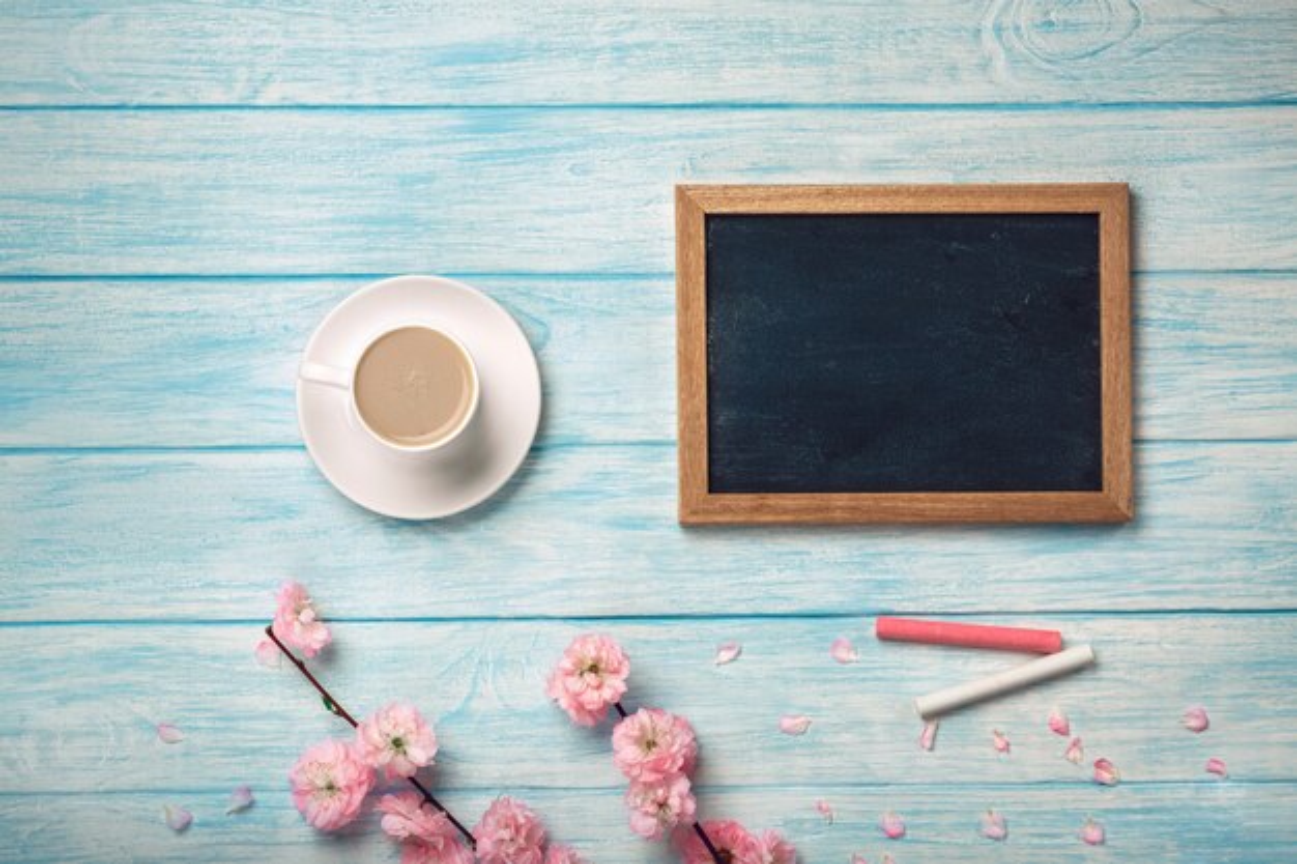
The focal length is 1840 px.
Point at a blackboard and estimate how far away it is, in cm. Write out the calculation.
Position in the image: (902, 355)
Edge pixels: (682, 355), (1126, 351)
Size in the image = sqrt((1126 - 682)^2 + (355 - 351)^2) = 444 px
Real size: about 22.2 cm
Distance from the camera = focal length * real size / size in the image = 1840 * 22.2 / 444 = 92.0 cm
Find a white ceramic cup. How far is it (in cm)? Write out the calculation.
Position in the image: (351, 390)
Edge pixels: (299, 369), (475, 407)
Size in the image = sqrt((475 - 299)^2 + (407 - 369)^2) = 180 px
Real size: about 8.6 cm
Distance from the camera = focal length * real size / size in the image = 1840 * 8.6 / 180 = 87.9 cm
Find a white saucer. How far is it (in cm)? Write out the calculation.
Position in the image: (452, 461)
Edge pixels: (373, 510), (473, 289)
Size in the image = sqrt((473 - 373)^2 + (510 - 289)^2) = 243 px
Real size: about 12.1 cm
Distance from the camera = focal length * real size / size in the image = 1840 * 12.1 / 243 = 91.6 cm
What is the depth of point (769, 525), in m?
0.92
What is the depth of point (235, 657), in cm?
92.6
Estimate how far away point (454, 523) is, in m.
0.93
